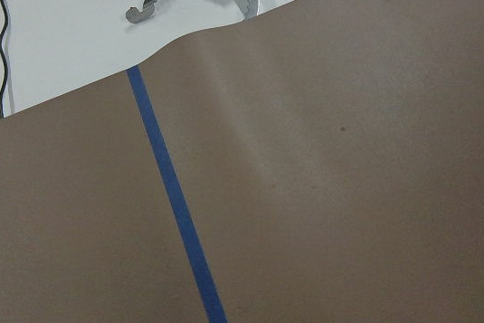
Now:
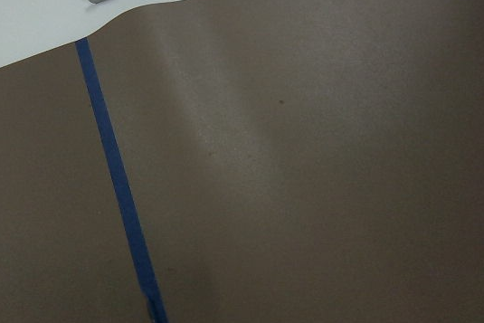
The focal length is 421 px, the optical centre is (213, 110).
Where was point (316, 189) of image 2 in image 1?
[386, 221]
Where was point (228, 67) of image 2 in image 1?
[284, 93]
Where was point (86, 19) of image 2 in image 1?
[127, 40]
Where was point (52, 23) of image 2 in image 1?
[93, 44]
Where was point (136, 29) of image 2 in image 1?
[187, 55]
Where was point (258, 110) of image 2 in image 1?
[319, 138]
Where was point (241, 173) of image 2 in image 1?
[306, 205]
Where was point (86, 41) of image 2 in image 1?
[137, 69]
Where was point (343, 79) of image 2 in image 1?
[406, 103]
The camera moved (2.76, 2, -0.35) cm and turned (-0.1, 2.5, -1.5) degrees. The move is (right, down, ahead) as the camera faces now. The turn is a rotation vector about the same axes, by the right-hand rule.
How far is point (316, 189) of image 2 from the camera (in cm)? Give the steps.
Same point in image 1: (386, 221)
Lens distortion: small
Without the rotation = (386, 221) rotated by (0.1, -2.5, 1.5) degrees = (362, 223)
Disparity in x = 362 - 316 = 46 px
Pixels from centre = 362 - 213 = 149 px
Depth = (focal length × move right - pixels from centre × move ahead) / disparity = (421 × 2.76 - 149 × (-0.35)) / 46 = (1161.96 - (-52.15)) / 46 = 1214.11 / 46 = 26.4 cm
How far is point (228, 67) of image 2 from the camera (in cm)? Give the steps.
Same point in image 1: (284, 93)
Lens distortion: small
Without the rotation = (284, 93) rotated by (0.1, -2.5, 1.5) degrees = (266, 94)
Disparity in x = 266 - 228 = 38 px
Pixels from centre = 266 - 213 = 53 px
Depth = (focal length × move right - pixels from centre × move ahead) / disparity = (421 × 2.76 - 53 × (-0.35)) / 38 = (1161.96 - (-18.55)) / 38 = 1180.51 / 38 = 31.1 cm
